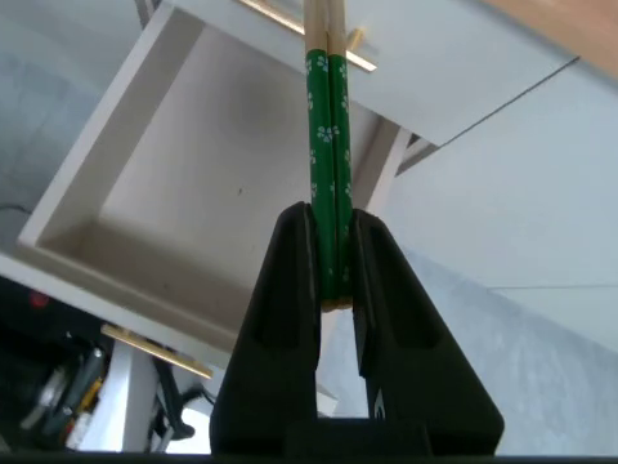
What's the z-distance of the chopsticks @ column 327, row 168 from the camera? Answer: approx. 0.127 metres
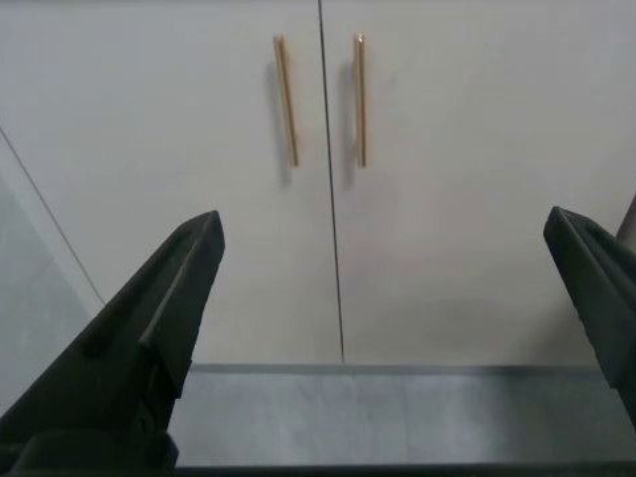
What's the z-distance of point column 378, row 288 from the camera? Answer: approx. 0.722 metres
